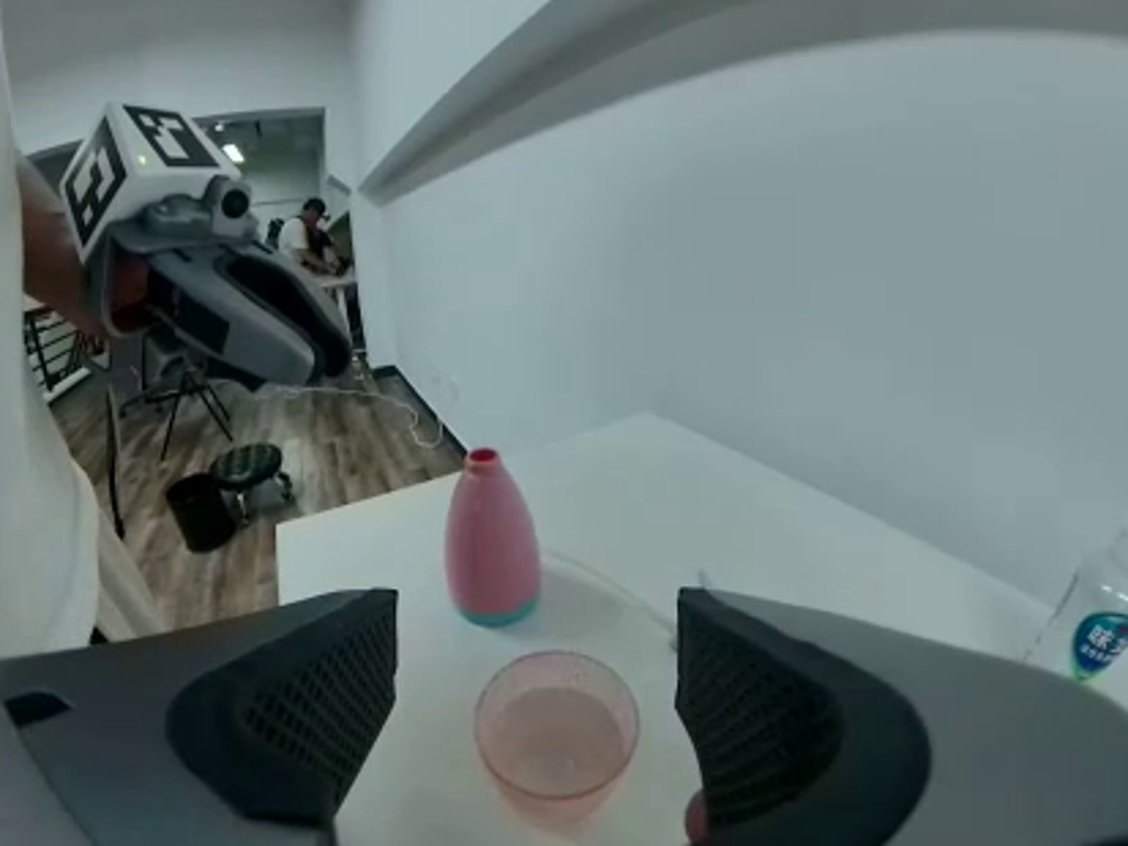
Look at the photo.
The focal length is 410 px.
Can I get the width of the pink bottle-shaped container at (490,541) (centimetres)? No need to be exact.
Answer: About 7 centimetres.
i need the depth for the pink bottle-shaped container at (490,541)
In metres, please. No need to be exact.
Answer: That's 0.31 metres.
